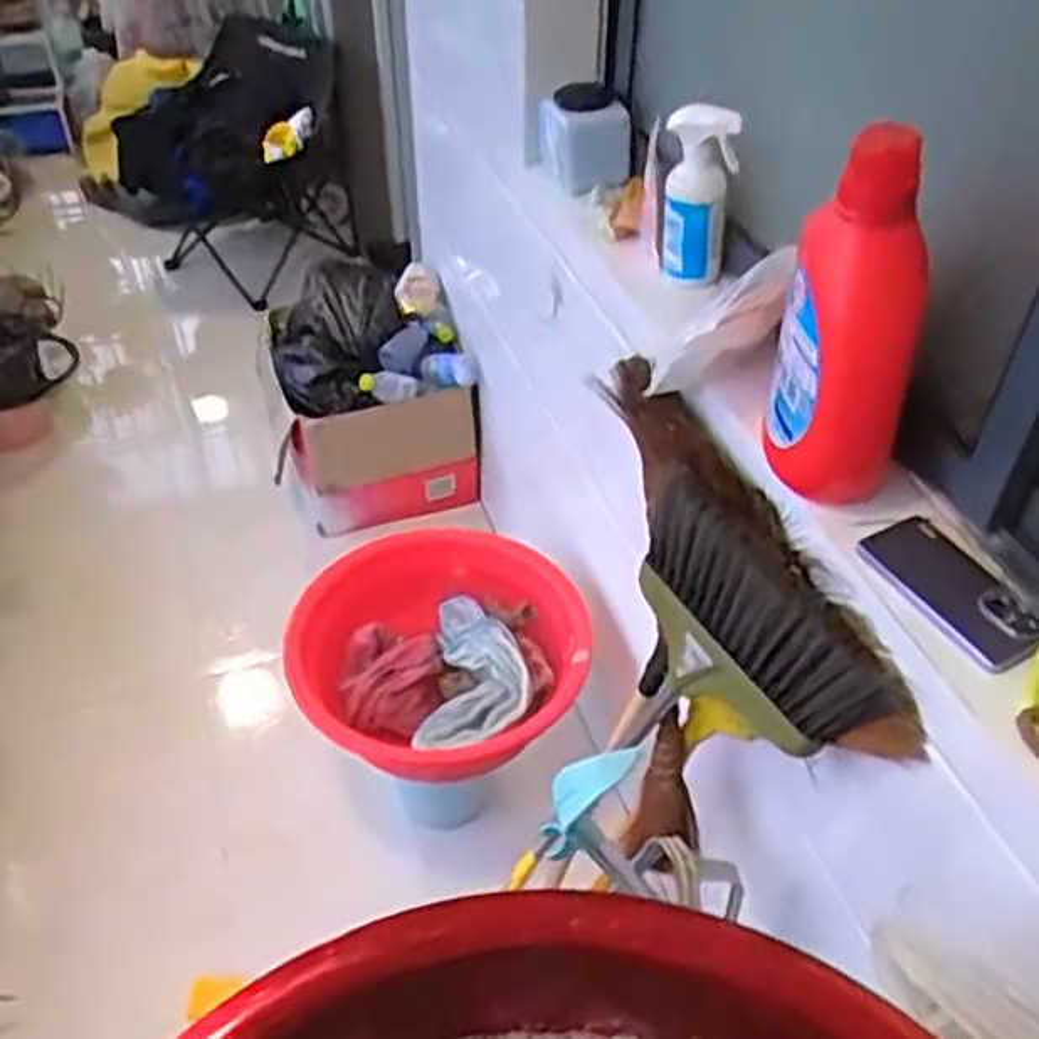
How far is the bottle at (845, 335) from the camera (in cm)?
86.8
